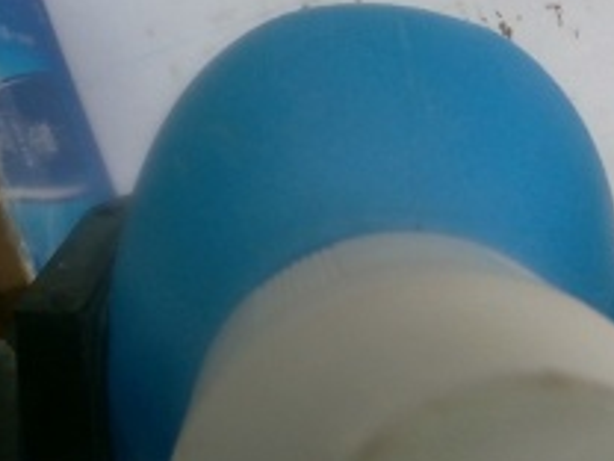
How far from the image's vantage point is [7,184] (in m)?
0.224

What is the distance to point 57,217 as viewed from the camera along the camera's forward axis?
0.269 meters

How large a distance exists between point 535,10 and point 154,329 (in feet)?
1.246

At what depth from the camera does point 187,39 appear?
37.6 centimetres

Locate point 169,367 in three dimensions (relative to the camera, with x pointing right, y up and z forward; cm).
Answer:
(-1.8, -1.8, 8.4)

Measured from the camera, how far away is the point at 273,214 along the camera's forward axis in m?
0.082

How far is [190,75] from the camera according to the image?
38.0cm

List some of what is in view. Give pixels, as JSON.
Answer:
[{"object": "white cap", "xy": [435, 403]}]

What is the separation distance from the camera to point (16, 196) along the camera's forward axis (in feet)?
0.753

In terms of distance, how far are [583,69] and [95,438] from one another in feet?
1.307

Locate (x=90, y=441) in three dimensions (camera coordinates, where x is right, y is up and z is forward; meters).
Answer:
(-0.030, -0.029, 0.087)

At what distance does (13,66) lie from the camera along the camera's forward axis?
10.64 inches

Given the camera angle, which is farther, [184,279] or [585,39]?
[585,39]

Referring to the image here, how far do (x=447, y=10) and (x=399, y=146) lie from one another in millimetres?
336

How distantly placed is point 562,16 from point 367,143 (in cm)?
36.7

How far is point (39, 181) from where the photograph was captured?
0.260 metres

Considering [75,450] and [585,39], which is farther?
[585,39]
